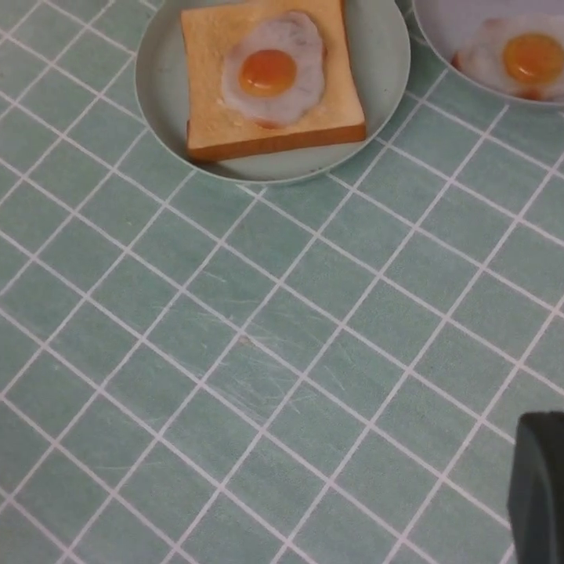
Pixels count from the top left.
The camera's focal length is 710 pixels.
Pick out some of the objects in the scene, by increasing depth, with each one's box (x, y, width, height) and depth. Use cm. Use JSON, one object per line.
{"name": "bread slice", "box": [181, 0, 186, 161], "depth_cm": 46.8}
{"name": "fried egg", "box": [222, 11, 103, 117], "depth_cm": 47.0}
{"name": "light green plate", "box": [135, 0, 275, 183], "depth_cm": 49.3}

